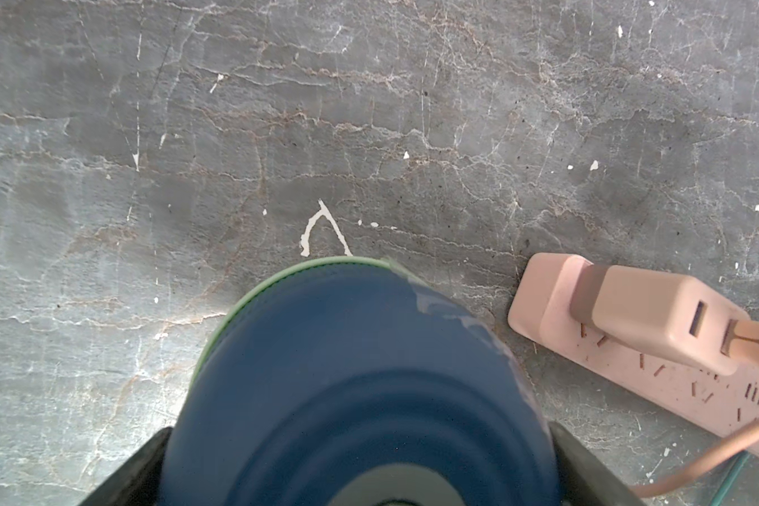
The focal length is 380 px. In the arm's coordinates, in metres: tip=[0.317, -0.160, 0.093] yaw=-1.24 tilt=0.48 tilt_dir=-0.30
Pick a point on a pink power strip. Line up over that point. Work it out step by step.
Pink power strip: at (718, 403)
Going straight down, the gripper lands at: (360, 452)
Error right in the picture ~ 0.224 m
Error up in the picture ~ -0.045 m (measured in the arm's xy plane; from this camera angle, the point appears above the landing spot)
Picture right, in the arm's axes = (cos(yaw), sin(yaw)) = (cos(-1.24), sin(-1.24)) = (0.325, -0.946)
Picture up, in the arm's axes = (-sin(yaw), cos(yaw)) = (0.946, 0.325)
Move = error right * picture right + error up * picture up = 0.224 * (0.325, -0.946) + (-0.045) * (0.946, 0.325) = (0.030, -0.227) m
Goal = tip + move = (0.317, -0.160) + (0.030, -0.227) = (0.347, -0.387) m
Length of the move = sqrt(0.030**2 + (-0.227)**2) = 0.229 m
Lined up before moving (within 0.02 m)? 0.229 >= 0.02, so no
